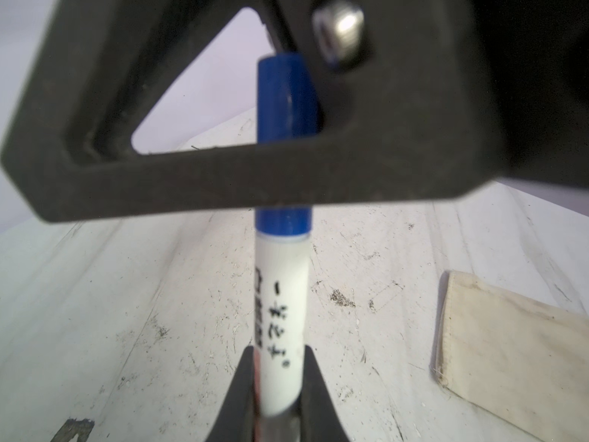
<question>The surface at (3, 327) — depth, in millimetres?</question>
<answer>235</answer>
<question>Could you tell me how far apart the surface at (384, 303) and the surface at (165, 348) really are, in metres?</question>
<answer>0.227</answer>
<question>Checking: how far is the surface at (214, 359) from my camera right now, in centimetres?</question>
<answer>23.5</answer>
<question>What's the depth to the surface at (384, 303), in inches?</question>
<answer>11.2</answer>
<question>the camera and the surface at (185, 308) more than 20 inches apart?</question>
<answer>No</answer>
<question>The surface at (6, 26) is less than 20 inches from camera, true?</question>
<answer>Yes</answer>
